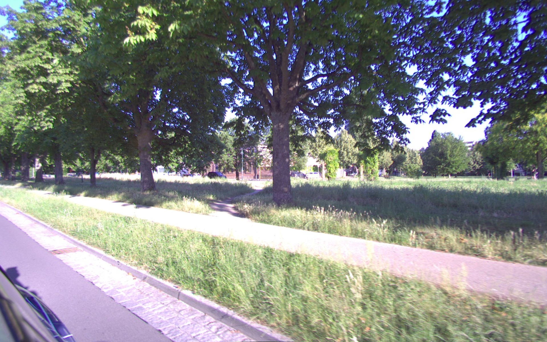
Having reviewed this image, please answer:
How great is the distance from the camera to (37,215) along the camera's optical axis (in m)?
8.93

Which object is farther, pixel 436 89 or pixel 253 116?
pixel 253 116

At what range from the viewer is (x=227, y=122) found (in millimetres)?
13637

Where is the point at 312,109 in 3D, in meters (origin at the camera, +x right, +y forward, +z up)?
(2.11, 13.91, 2.89)

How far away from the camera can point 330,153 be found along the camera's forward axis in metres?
30.9

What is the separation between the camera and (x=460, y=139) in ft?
225

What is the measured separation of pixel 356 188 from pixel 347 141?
5301cm

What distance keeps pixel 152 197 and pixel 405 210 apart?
949 centimetres

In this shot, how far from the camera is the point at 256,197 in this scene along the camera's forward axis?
1041 cm

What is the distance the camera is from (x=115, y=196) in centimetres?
1349

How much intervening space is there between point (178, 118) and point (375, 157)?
68.8 ft

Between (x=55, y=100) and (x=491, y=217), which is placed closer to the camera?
(x=491, y=217)

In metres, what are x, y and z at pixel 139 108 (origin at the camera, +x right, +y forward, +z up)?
(-7.48, 16.38, 3.46)

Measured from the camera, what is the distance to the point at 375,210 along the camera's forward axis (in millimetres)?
7085

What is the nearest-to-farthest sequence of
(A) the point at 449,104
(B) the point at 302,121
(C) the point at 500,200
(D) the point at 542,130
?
(A) the point at 449,104, (C) the point at 500,200, (B) the point at 302,121, (D) the point at 542,130

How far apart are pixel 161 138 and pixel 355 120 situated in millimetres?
11927

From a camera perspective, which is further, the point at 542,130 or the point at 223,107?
the point at 542,130

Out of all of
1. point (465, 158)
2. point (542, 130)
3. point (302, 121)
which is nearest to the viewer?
point (302, 121)

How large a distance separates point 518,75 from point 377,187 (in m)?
5.60

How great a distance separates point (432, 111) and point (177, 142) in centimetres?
1572

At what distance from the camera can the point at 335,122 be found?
14.8 metres

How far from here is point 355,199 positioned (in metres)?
10.2

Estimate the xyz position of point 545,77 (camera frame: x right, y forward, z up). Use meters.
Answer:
(7.01, 7.22, 2.29)
